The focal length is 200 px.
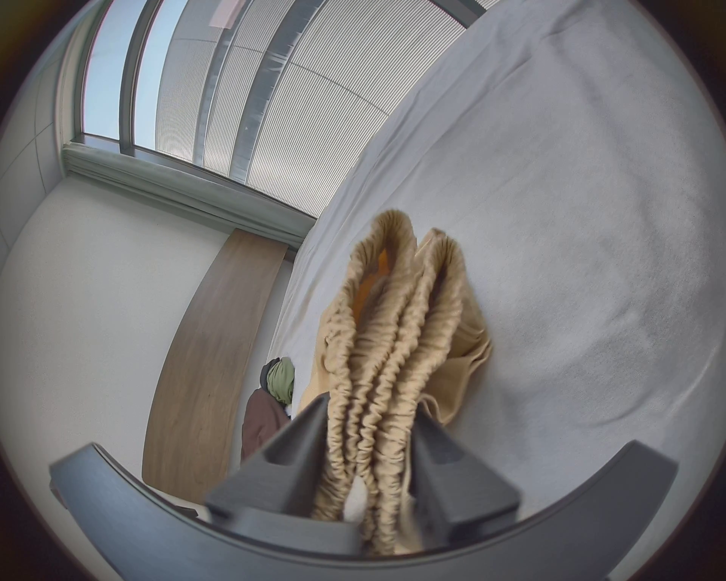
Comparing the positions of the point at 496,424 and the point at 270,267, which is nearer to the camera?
the point at 496,424

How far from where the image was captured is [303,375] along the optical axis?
1.194 feet

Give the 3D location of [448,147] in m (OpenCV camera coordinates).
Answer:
(0.104, -0.173, 0.193)

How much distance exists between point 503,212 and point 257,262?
1.261 metres

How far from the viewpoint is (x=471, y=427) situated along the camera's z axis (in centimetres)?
8.6

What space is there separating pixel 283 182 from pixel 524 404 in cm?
133.6

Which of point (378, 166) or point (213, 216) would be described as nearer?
point (378, 166)

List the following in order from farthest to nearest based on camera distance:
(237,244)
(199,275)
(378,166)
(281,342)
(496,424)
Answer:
(237,244) → (199,275) → (281,342) → (378,166) → (496,424)

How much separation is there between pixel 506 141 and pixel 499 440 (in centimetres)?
21.6

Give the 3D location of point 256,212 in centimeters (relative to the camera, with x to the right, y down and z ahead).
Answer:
(-62.8, -46.5, 103.5)

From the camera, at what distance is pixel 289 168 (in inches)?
40.18

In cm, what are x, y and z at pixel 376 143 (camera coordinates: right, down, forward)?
(4.7, -49.7, 56.9)

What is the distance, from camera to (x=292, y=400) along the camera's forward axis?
0.380m

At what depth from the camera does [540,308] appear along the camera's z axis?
7.8 cm

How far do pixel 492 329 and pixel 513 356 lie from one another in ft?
0.065

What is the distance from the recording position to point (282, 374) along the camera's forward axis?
41.1cm

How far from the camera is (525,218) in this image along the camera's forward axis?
0.317 ft

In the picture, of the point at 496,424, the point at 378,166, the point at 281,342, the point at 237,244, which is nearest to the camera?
the point at 496,424

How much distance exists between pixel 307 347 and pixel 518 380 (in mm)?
381

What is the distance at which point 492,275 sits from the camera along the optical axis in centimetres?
10.9

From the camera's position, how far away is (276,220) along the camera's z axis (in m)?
1.097

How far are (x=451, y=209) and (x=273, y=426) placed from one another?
0.504 meters

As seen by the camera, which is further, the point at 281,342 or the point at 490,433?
the point at 281,342
